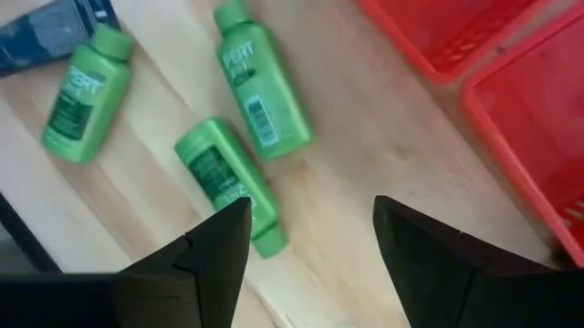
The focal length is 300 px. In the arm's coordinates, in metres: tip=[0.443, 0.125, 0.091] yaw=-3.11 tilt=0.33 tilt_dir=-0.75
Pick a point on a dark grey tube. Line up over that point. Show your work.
Dark grey tube: at (66, 29)
Where the gripper would land: (340, 173)
Error right in the picture ≈ -0.191 m
Error up in the picture ≈ 0.100 m
Picture right, in the arm's axes = (cos(yaw), sin(yaw)) = (cos(-3.11), sin(-3.11)) = (-1.000, -0.032)
Picture up, in the arm's axes = (-sin(yaw), cos(yaw)) = (0.032, -1.000)
Move = error right * picture right + error up * picture up = -0.191 * (-1.000, -0.032) + 0.100 * (0.032, -1.000) = (0.194, -0.094) m
Target = tip + move = (0.443, 0.125) + (0.194, -0.094) = (0.637, 0.031) m
Length of the move = sqrt(0.194^2 + (-0.094)^2) = 0.216 m
Lined up before the move (within 0.02 m)? 0.216 >= 0.02, so no
